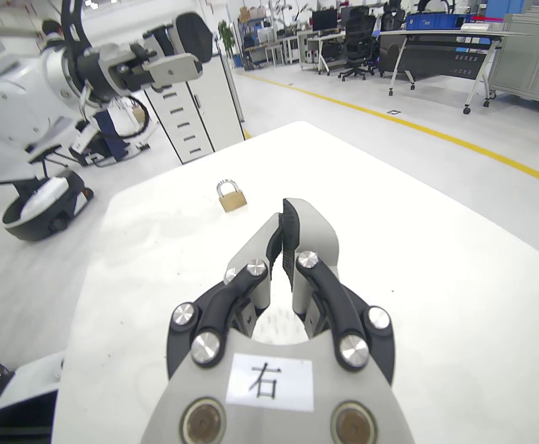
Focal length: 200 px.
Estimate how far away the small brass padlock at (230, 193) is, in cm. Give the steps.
Actual span ≈ 4.2 cm
Endpoints: (219, 198), (240, 189)
Apparent span = √((240 - 219)² + (198 - 189)²) = 23 px
Distance = focal length · actual span / apparent span = 200 · 4.2 / 23 = 36.5 cm
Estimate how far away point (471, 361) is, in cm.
15.4
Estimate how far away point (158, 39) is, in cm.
22.2
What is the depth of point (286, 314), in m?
0.219
